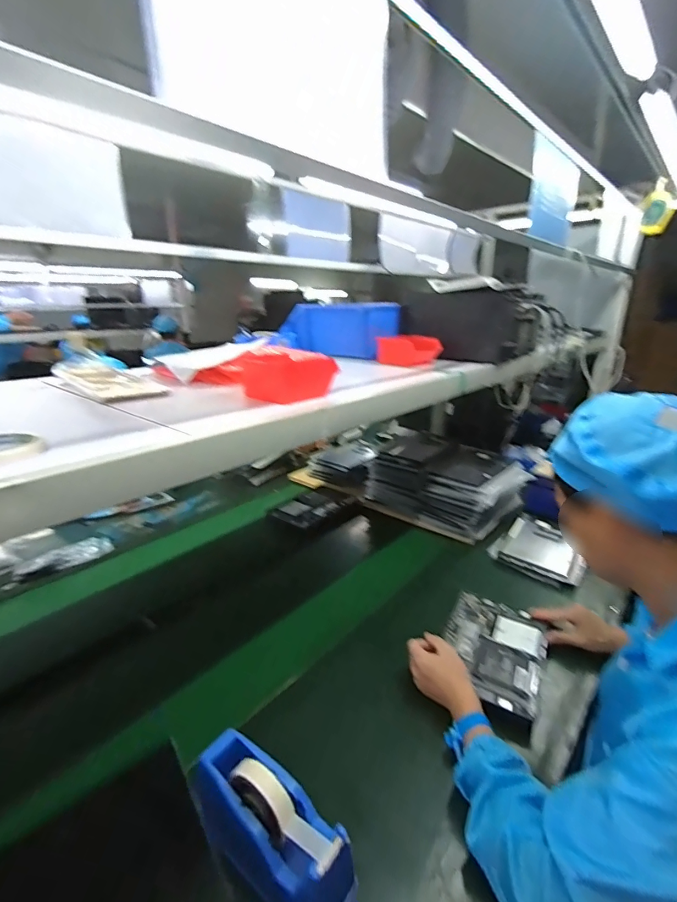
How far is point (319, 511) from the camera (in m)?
1.288
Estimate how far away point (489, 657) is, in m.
0.760
